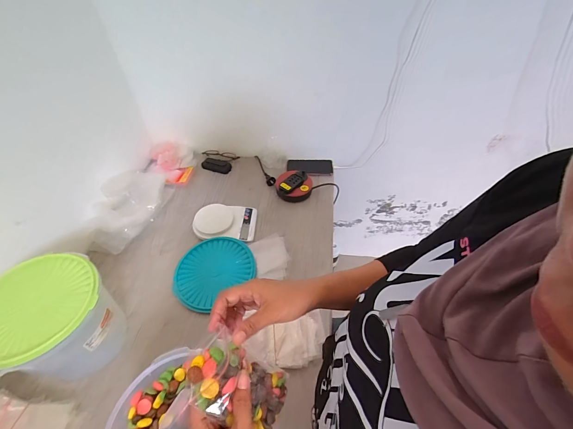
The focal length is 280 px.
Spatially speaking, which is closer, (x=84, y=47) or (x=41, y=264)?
(x=41, y=264)

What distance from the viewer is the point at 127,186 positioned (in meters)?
0.867

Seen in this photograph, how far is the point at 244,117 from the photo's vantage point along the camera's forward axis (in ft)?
3.559

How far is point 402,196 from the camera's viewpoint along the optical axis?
1201 millimetres

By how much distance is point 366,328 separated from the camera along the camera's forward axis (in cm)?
29.5

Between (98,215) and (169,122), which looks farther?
(169,122)

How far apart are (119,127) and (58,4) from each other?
1.237 feet

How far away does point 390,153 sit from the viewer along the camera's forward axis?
3.333 ft

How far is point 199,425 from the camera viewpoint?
0.294 metres

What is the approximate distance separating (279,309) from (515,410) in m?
0.235

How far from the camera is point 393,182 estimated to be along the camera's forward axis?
113.7 cm

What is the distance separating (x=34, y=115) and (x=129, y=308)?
807 millimetres

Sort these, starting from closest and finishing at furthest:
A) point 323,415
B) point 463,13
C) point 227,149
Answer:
point 323,415
point 463,13
point 227,149

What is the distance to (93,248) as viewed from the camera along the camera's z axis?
0.795 metres

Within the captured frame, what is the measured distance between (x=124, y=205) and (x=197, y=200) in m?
0.211

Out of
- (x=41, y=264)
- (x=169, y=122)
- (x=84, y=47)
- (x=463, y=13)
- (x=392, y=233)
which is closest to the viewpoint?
(x=41, y=264)

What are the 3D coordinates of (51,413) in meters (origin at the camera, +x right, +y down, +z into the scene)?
(-0.440, 0.373, 0.533)

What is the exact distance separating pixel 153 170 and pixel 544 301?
3.513 ft

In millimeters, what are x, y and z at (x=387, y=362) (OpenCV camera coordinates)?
(92, 135, 260)

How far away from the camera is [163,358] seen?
45.7cm

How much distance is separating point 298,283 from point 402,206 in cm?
101.1

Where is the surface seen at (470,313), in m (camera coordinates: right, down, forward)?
(0.136, 0.073, 0.211)

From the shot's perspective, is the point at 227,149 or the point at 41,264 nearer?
the point at 41,264
